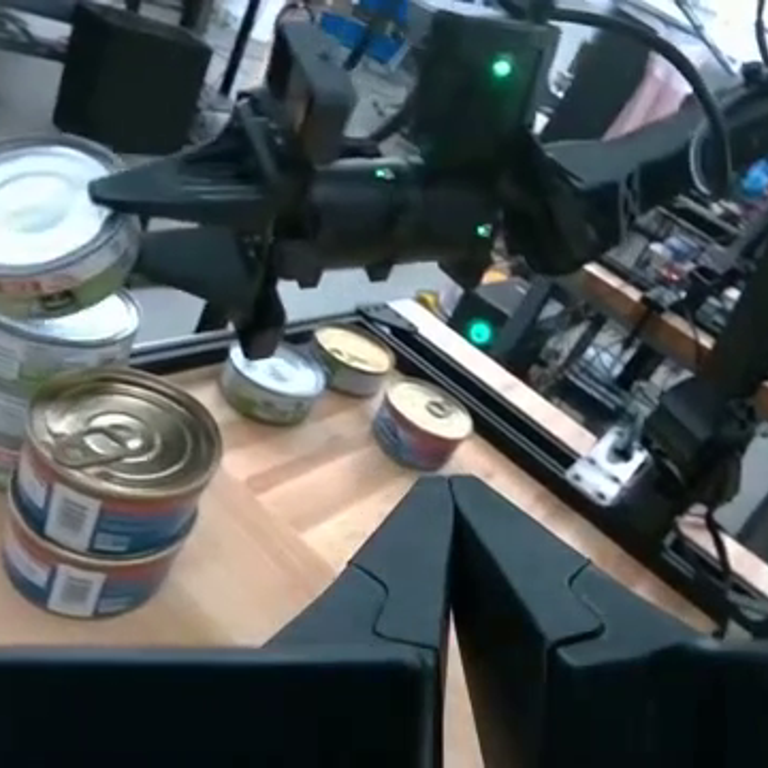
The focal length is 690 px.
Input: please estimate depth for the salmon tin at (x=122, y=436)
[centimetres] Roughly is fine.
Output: About 30 cm.
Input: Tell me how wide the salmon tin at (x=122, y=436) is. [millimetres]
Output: About 75 mm.
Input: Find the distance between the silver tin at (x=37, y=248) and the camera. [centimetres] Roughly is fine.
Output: About 29 cm.
